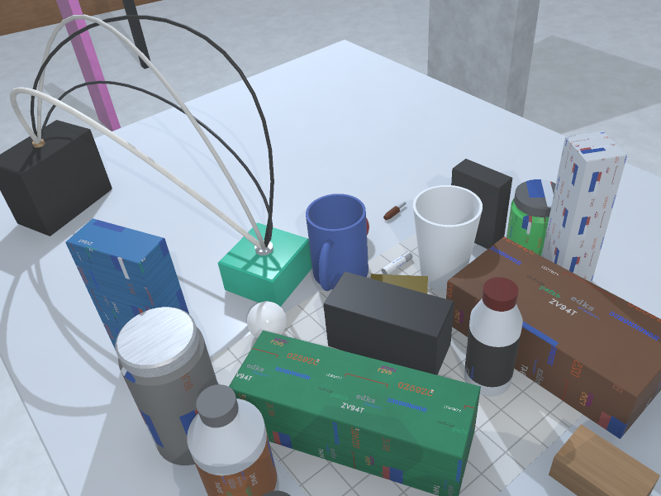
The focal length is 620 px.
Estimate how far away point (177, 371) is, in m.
0.500
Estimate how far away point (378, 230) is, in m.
0.818
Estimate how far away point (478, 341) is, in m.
0.572
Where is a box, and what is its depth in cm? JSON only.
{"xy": [571, 335], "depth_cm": 58.1}
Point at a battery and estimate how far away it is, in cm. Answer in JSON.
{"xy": [397, 263], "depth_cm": 75.3}
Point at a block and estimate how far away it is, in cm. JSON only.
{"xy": [600, 468], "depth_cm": 51.8}
